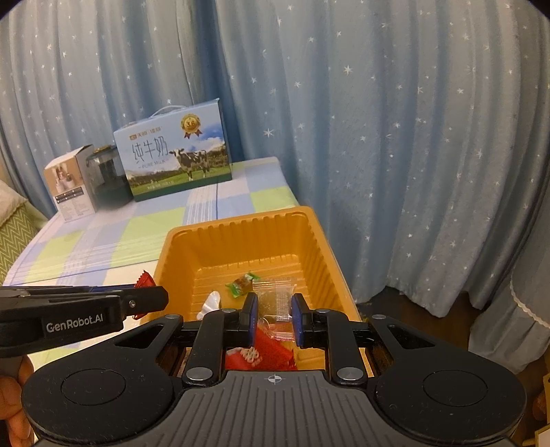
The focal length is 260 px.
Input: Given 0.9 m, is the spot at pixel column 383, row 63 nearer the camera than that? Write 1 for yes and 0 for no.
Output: 1
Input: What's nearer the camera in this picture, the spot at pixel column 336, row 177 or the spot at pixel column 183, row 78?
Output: spot at pixel column 183, row 78
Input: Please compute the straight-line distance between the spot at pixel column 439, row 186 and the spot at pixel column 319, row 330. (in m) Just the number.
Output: 0.927
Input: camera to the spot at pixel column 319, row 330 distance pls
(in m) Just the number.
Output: 0.092
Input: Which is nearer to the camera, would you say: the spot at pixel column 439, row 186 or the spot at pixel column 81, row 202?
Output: spot at pixel column 81, row 202
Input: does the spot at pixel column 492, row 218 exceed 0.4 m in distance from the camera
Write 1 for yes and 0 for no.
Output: 1
